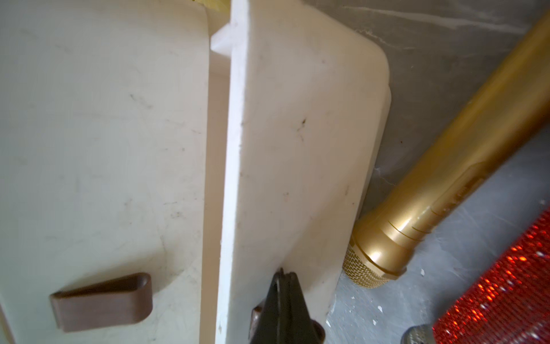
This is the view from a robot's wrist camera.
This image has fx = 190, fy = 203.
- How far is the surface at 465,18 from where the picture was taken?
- About 12.9 cm from the camera.
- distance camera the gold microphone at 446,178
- That's 11.5 cm.
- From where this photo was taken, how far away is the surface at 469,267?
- 13.0 cm or so.
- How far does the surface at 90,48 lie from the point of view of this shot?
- Somewhere near 7.1 cm.
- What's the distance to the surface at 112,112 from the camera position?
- It's roughly 7.9 cm from the lens.
